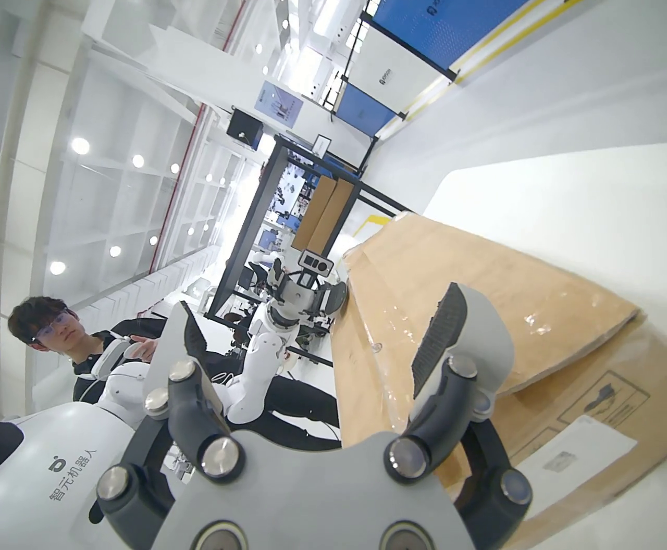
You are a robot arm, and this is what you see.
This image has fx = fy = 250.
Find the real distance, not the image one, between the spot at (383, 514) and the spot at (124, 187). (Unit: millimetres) 5191
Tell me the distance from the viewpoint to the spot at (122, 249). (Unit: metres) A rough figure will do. 4.34
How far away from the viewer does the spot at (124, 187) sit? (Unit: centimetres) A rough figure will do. 386
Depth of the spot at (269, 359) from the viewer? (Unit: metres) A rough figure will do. 0.57
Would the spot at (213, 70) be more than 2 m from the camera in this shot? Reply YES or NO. YES.
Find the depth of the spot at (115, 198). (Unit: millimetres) 3782
